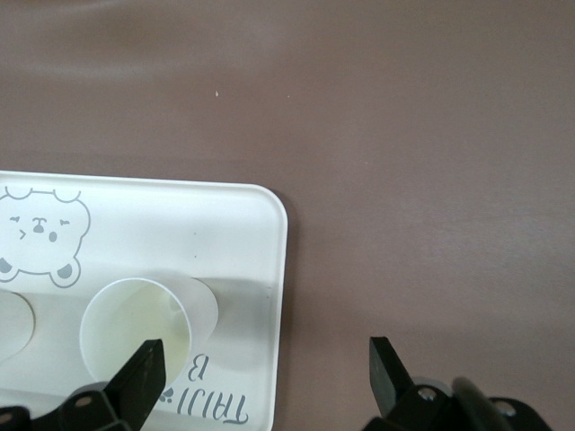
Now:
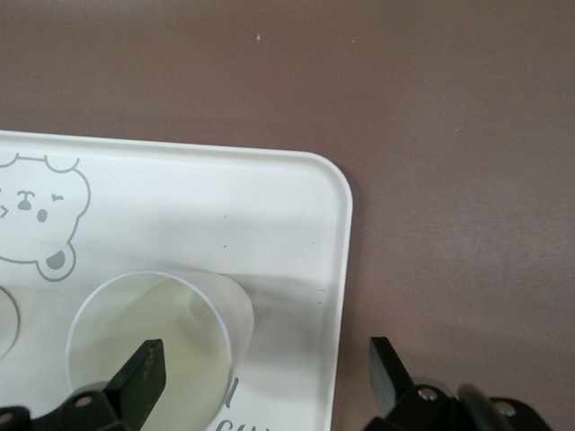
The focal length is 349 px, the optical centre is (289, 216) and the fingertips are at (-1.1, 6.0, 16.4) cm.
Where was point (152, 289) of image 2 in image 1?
[140, 292]
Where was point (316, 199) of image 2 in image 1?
[262, 219]
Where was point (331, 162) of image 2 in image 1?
[271, 192]
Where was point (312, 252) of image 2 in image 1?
[260, 259]
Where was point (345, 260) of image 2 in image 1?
[283, 265]
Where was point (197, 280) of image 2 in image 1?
[174, 283]
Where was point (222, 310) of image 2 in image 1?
[192, 306]
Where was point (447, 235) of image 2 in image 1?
[361, 243]
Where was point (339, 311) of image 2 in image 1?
[279, 303]
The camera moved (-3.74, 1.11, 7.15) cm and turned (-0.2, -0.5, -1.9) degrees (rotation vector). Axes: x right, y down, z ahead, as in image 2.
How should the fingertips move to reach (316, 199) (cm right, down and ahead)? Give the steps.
Same point in image 1: (262, 219)
Lens distortion: small
With the camera's turn undone = (262, 219) rotated by (0.2, 0.5, 1.9) degrees = (265, 217)
Shift in x = 265 - 316 = -51 px
Pixels from centre = 265 - 289 = -24 px
Depth = (focal length * move right - pixels from centre * move ahead) / shift = (349 * (-3.74) - (-24) * 7.15) / (-51) = (-1305.26 - (-171.6)) / (-51) = -1133.66 / (-51) = 22.2 cm
Right of the camera = (x - centre x) * depth / focal length = (316 - 289) * 22.2 / 349 = 1.7 cm
Down from the camera = (y - centre y) * depth / focal length = (199 - 216) * 22.2 / 349 = -1.1 cm
Offset = (right, down, depth) - fingertips = (1.7, -1.1, 22.2) - (-1.1, 6.0, 16.4) = (2.8, -7.1, 5.8) cm
Between the fingers? no
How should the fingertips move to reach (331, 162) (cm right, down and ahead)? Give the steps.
Same point in image 1: (271, 192)
Lens distortion: small
With the camera's turn undone = (271, 192) rotated by (0.2, 0.5, 1.9) degrees = (275, 190)
Shift in x = 275 - 331 = -56 px
Pixels from centre = 275 - 289 = -14 px
Depth = (focal length * move right - pixels from centre * move ahead) / shift = (349 * (-3.74) - (-14) * 7.15) / (-56) = (-1305.26 - (-100.1)) / (-56) = -1205.16 / (-56) = 21.5 cm
Right of the camera = (x - centre x) * depth / focal length = (331 - 289) * 21.5 / 349 = 2.6 cm
Down from the camera = (y - centre y) * depth / focal length = (162 - 216) * 21.5 / 349 = -3.3 cm
Offset = (right, down, depth) - fingertips = (2.6, -3.3, 21.5) - (-1.1, 6.0, 16.4) = (3.7, -9.3, 5.1) cm
Between the fingers? no
